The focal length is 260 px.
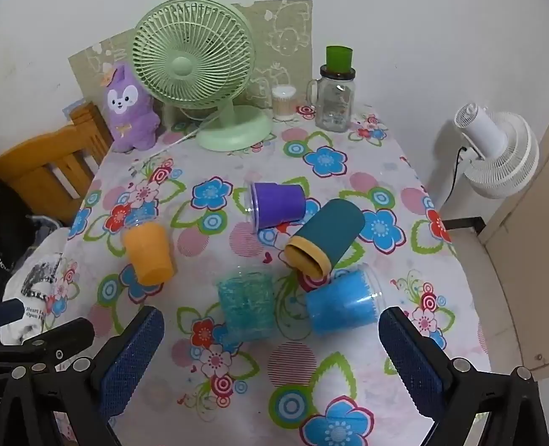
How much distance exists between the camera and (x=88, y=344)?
0.12 m

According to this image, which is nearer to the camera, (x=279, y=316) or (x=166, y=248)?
(x=279, y=316)

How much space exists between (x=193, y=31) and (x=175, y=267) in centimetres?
35.2

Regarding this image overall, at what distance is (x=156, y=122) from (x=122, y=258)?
33.6 cm

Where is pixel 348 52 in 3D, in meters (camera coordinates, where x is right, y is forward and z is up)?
(0.141, 0.404, 0.327)

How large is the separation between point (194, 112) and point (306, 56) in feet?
1.04

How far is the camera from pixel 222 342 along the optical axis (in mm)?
296

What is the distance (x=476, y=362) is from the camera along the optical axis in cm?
23.8

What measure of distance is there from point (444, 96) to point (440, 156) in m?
0.25

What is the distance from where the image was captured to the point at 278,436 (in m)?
0.22

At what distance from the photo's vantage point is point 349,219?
33.6cm

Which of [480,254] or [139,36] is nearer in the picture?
[139,36]

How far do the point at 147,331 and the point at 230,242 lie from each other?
29.5cm

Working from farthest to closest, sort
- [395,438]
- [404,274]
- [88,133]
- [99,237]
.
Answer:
[88,133] → [99,237] → [404,274] → [395,438]

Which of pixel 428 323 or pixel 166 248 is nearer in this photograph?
pixel 428 323

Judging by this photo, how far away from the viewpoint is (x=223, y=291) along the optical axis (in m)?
0.28

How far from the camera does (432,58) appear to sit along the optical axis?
504mm

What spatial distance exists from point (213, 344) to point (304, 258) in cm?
16.7

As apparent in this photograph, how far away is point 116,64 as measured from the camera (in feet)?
1.50

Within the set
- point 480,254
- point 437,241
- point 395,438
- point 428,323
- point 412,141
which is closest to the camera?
point 395,438

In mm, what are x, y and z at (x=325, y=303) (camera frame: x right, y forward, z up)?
(56, 267, -86)

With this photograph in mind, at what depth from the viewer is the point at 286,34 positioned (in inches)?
18.83

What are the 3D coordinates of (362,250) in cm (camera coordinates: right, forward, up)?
(12.8, 36.2, -3.9)
